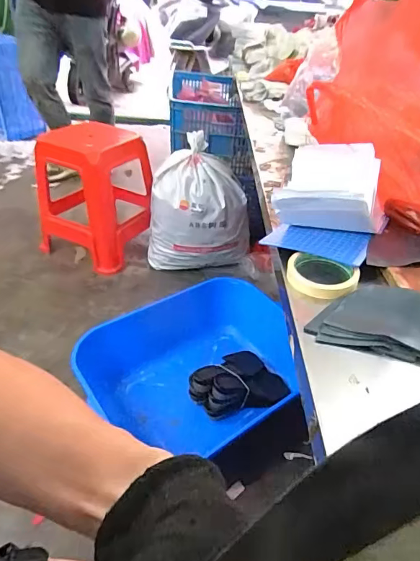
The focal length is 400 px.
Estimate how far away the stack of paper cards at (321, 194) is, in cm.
57.6
